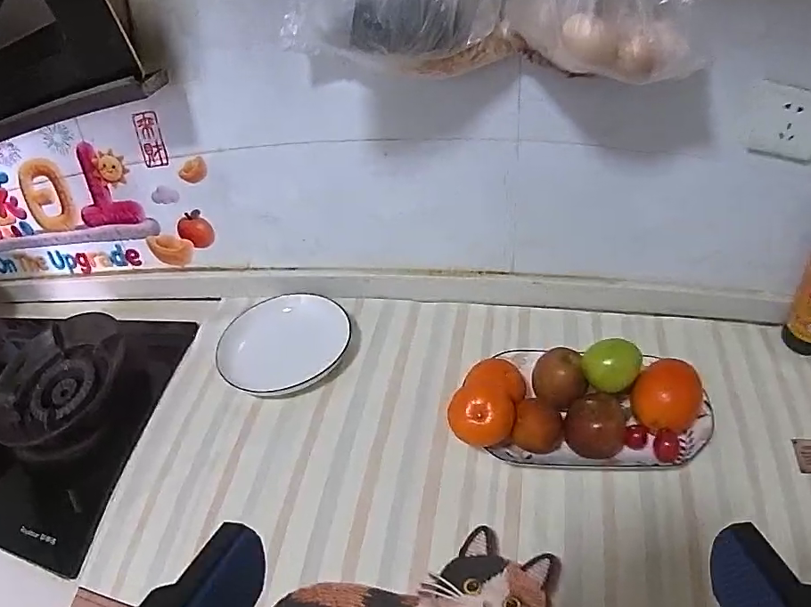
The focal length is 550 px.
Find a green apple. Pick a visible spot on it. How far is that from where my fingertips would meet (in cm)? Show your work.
Where the fingertips would meet: at (484, 509), depth ≈ 13.1 cm
Green apple: at (611, 366), depth ≈ 52.8 cm
Forward = object depth - fingertip depth = 52.8 - 13.1 = 39.7 cm
Right of the fingertips ≈ 12.5 cm
Down from the fingertips ≈ -3.5 cm
Straight-line distance = √(forward² + right² + down²) = √(39.7² + 12.5² + (-3.5)²) = 41.8 cm
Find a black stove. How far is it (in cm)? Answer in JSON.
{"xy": [17, 438], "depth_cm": 51.1}
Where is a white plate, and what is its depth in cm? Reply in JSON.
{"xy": [284, 342], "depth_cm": 66.7}
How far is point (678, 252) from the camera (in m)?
0.657
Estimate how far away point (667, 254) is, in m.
0.661
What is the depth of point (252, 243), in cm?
69.2
